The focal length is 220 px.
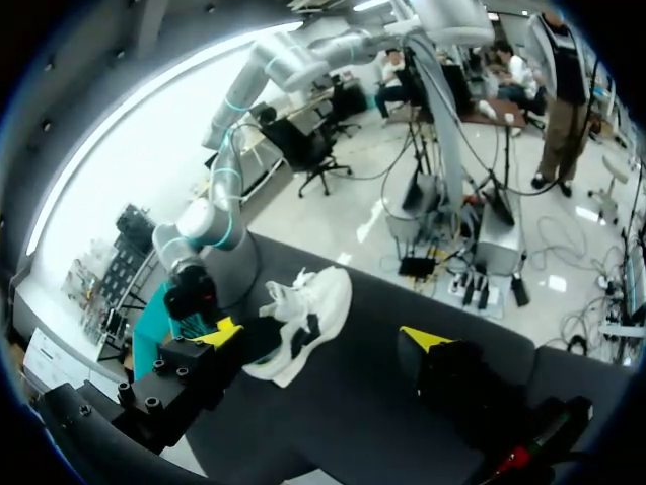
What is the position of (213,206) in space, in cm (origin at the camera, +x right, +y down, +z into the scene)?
(-26.4, -8.8, 46.6)

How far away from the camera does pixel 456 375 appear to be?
0.160 ft

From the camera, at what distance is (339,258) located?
1.577 metres

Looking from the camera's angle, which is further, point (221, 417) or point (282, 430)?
point (221, 417)

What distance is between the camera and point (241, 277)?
679 millimetres

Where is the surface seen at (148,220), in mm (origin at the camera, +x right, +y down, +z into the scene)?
(-2151, -286, 1990)

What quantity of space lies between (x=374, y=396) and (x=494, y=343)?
22.5 cm

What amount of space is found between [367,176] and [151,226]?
263.8 cm

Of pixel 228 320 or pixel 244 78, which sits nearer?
pixel 228 320

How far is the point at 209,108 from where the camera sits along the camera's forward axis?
2434mm

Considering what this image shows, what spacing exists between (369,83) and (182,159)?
3942 millimetres

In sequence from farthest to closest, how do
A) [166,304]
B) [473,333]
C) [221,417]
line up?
[221,417] > [166,304] > [473,333]

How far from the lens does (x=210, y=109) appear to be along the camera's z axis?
245.4 centimetres

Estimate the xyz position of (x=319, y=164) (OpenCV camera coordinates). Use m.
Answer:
(-0.032, -0.823, 2.171)

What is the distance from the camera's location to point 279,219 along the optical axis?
2375 millimetres

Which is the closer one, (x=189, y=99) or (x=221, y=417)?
(x=221, y=417)

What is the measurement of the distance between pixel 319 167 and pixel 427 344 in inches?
96.08

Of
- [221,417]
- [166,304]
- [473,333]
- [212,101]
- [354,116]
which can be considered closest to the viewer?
[473,333]

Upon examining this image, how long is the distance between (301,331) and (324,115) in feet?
12.457

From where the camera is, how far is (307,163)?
2094mm

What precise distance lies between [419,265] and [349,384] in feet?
3.009

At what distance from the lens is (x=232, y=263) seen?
770 millimetres

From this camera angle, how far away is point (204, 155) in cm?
262.3
